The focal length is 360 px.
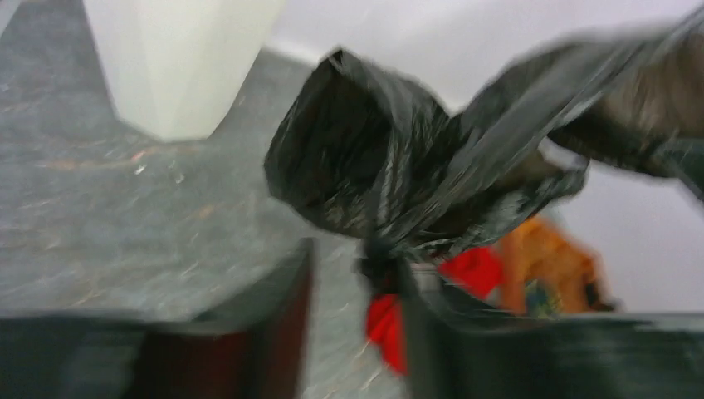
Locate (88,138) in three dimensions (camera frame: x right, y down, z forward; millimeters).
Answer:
(-339, -78, 446)

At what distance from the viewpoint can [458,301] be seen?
3.24 inches

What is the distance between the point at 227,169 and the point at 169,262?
156 millimetres

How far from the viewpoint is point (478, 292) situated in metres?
0.619

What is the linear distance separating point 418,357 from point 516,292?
614 millimetres

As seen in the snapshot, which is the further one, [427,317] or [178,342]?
[427,317]

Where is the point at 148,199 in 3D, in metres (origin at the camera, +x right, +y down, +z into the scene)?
(-0.262, -0.002, 0.446)

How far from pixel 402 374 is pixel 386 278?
40.4 centimetres

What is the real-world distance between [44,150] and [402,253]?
0.488 metres

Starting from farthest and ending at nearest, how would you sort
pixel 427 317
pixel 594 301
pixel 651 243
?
pixel 651 243
pixel 594 301
pixel 427 317

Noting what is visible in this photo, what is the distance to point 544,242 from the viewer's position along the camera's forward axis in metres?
0.750

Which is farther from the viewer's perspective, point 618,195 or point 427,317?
point 618,195

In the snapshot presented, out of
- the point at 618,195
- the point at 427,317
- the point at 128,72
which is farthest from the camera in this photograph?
the point at 618,195

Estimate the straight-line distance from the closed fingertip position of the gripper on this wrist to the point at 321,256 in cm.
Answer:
38.5

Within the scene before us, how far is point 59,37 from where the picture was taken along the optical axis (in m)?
0.493

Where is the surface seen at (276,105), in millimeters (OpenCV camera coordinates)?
(-143, -166, 628)

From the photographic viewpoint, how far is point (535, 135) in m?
0.130

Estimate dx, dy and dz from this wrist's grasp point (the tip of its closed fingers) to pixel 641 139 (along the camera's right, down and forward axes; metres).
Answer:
(0.196, -0.060, 0.093)

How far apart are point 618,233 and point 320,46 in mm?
780

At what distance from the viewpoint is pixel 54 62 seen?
1.552 feet

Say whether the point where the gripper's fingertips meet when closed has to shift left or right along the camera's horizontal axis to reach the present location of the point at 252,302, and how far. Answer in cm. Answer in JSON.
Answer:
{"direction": "left", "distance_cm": 2.2}

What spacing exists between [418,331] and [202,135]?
509mm

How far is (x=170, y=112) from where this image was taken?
0.443m

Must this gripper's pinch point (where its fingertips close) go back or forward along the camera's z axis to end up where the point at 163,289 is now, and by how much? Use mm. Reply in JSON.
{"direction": "forward", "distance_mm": 257}

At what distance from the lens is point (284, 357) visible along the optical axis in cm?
8.3

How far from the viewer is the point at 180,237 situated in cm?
44.3

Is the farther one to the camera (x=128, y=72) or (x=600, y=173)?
(x=600, y=173)
